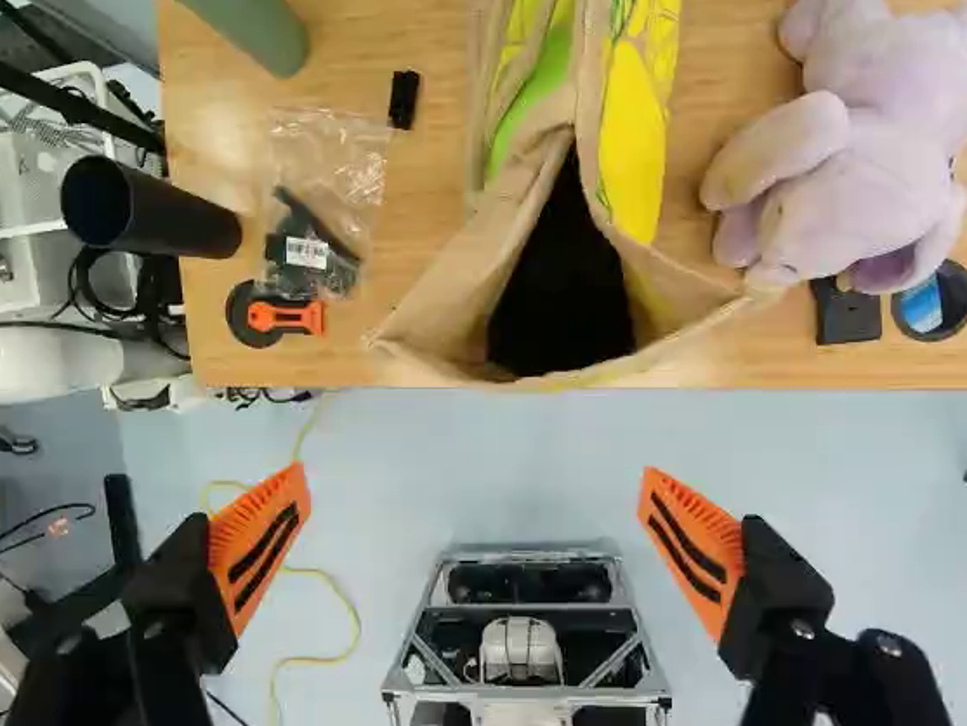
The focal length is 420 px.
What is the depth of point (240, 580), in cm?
9.8
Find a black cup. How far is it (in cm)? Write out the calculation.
Location: (115, 204)
Opposite edges: (134, 253), (164, 180)
Size in the image = √((164 − 134)² + (253 − 180)²) = 79 px
Physical size ≈ 8.0 cm
Depth = focal length × physical size / size in the image = 420 × 8.0 / 79 = 42.5 cm
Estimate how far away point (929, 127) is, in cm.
31.6
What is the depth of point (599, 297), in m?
0.488
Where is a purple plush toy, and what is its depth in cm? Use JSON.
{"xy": [835, 184], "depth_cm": 30.5}
